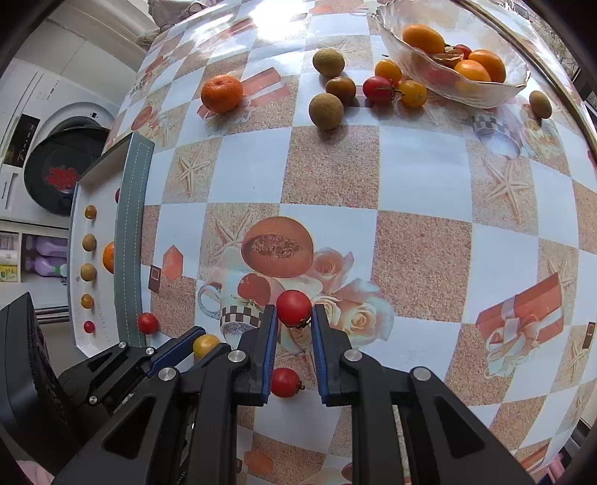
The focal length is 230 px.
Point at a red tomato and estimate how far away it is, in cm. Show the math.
Position in the image: (293, 305)
Edge pixels: (293, 289), (293, 327)
Apparent size = 327 - 289 = 38 px
Real size ≈ 2.0 cm
Depth = focal length · real size / apparent size = 230 · 2.0 / 38 = 12.1 cm
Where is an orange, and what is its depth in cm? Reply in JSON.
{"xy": [222, 91], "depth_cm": 15.1}
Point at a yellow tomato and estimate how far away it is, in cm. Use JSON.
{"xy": [386, 68], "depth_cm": 11.6}
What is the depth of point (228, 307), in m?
0.165
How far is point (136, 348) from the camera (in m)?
0.135
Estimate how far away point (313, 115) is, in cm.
13.4
